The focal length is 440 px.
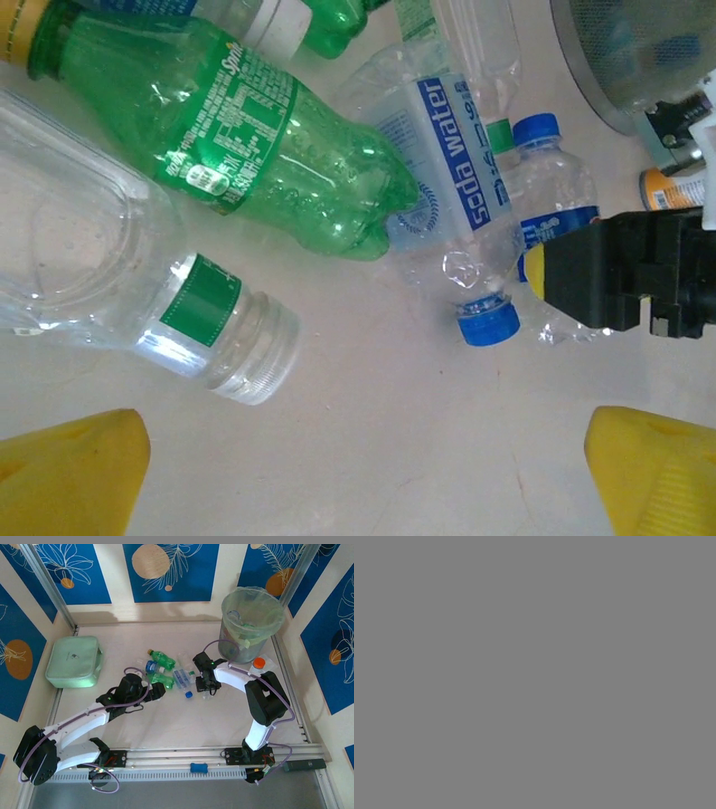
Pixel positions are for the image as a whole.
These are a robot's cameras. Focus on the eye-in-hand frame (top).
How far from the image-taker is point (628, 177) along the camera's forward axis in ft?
1.480

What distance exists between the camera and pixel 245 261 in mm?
202

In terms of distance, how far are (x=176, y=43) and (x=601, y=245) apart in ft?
0.686

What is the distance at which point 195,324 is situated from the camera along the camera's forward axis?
0.140 m

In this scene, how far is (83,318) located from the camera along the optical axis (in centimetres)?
12.1

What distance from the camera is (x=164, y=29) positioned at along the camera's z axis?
0.145m

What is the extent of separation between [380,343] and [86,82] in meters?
0.174

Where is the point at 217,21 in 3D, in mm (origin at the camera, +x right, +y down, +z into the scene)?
(-54, -94, 167)

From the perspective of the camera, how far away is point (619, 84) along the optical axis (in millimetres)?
395

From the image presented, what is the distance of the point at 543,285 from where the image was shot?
0.843ft

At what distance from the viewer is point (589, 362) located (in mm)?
357

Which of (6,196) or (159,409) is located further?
(159,409)

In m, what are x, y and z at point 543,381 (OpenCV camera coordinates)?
(0.134, 0.084, 0.318)

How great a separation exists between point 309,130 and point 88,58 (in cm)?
7.3

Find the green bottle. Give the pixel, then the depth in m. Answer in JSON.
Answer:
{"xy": [259, 146], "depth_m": 0.151}

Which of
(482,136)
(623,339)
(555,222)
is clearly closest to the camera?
(482,136)

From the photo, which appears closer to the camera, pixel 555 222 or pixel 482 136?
pixel 482 136

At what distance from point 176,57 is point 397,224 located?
0.434ft
